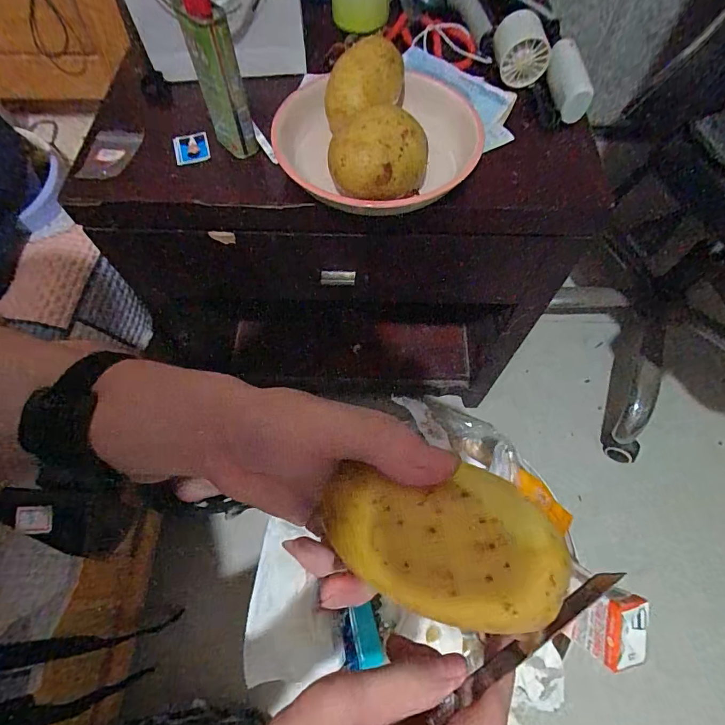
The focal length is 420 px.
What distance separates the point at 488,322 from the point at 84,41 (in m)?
0.69

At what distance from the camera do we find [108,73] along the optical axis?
612mm

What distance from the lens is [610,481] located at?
0.84 meters

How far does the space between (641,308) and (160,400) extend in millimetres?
942

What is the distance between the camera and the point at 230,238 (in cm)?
46.6

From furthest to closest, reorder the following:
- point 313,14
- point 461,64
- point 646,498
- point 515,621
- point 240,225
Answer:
1. point 646,498
2. point 313,14
3. point 461,64
4. point 240,225
5. point 515,621

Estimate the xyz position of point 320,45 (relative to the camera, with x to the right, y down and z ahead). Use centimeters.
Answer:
(-6.2, -47.1, 62.5)

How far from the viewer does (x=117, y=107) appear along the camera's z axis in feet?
2.16

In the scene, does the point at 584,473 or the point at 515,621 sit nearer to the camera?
the point at 515,621

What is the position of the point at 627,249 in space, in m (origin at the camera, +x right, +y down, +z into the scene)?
(0.490, -0.209, 0.777)

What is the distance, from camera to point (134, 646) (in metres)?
0.59

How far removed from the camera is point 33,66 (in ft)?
2.07

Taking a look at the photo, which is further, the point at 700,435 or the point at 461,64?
the point at 700,435

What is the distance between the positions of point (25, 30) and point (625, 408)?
114.6cm

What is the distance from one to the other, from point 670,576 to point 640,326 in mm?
482

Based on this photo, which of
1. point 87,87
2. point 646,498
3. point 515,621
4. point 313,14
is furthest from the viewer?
point 646,498

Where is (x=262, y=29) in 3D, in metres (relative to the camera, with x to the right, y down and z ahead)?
(-0.108, -0.361, 0.456)

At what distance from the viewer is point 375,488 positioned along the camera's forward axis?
0.16m

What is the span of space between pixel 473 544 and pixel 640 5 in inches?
35.97

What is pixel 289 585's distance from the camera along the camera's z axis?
408 mm

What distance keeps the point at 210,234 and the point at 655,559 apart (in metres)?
0.92

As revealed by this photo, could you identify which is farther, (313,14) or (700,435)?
(700,435)

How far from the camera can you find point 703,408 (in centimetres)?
89.4
